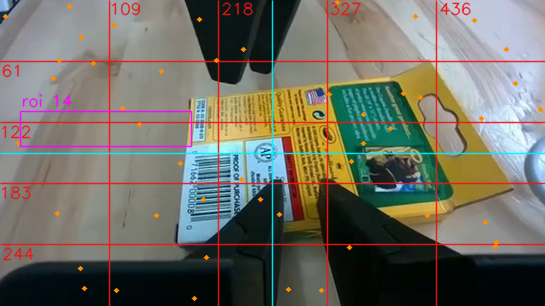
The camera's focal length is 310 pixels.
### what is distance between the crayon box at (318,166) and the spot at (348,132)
0.019 m

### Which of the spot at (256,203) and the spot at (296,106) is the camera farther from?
The spot at (296,106)

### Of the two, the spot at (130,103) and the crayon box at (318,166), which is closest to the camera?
The crayon box at (318,166)

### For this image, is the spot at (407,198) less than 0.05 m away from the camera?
No

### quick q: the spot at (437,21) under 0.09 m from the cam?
No

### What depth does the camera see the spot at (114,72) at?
0.161 m

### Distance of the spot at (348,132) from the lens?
0.117 m

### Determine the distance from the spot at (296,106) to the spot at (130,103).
0.079 m

